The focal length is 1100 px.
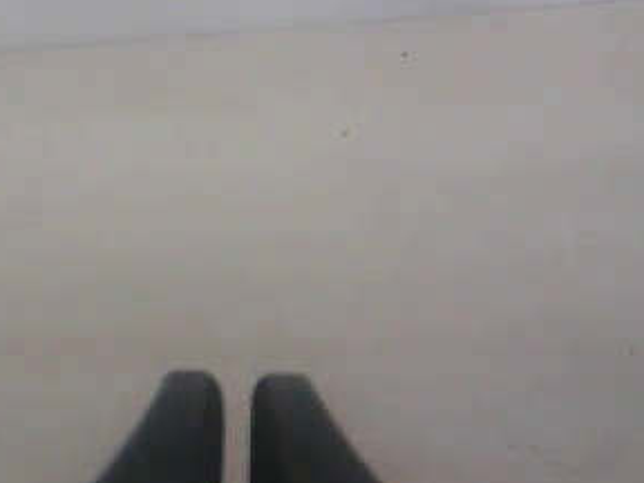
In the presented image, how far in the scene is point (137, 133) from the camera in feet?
1.926

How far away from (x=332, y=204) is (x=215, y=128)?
10.4 cm

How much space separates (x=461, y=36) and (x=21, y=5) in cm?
27.2

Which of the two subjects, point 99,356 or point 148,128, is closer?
point 99,356

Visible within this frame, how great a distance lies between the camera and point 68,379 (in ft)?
1.381

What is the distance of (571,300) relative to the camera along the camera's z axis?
44.5 centimetres

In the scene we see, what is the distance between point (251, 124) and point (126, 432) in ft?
0.778

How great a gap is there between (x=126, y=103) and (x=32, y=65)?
3.61 inches

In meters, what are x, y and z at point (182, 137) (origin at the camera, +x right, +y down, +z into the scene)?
(-0.075, -0.056, 0.582)

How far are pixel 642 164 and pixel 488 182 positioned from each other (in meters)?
0.073

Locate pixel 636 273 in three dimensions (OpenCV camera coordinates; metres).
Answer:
(0.127, 0.013, 0.458)

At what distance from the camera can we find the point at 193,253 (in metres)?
0.489

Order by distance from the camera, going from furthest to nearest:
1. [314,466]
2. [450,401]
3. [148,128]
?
[148,128]
[450,401]
[314,466]

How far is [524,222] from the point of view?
0.494m

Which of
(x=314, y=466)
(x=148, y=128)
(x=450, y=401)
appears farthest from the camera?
(x=148, y=128)

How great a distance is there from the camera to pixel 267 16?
2.246 feet

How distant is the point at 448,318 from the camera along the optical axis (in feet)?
1.442

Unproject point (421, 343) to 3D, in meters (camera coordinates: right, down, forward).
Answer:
(0.038, 0.039, 0.428)

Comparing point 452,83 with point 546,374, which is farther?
point 452,83

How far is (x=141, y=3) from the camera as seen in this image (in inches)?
26.53

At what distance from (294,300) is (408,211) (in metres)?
0.082

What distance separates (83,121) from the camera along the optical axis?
0.604m

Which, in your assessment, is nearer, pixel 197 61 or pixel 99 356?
pixel 99 356
